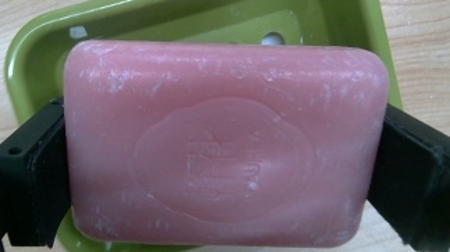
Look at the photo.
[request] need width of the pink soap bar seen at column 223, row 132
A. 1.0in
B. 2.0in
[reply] B
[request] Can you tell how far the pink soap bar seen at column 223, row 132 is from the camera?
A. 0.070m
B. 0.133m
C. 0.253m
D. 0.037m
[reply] A
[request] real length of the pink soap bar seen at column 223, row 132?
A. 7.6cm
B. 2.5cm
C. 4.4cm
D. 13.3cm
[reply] A
